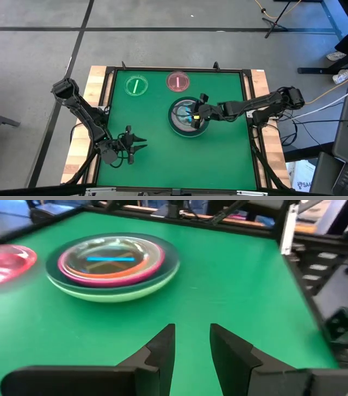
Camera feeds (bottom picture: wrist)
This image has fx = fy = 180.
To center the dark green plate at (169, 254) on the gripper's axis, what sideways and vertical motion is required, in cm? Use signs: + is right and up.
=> -2.4, 1.9
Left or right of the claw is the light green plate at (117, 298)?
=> left
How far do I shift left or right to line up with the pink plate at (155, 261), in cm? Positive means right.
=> -4.9
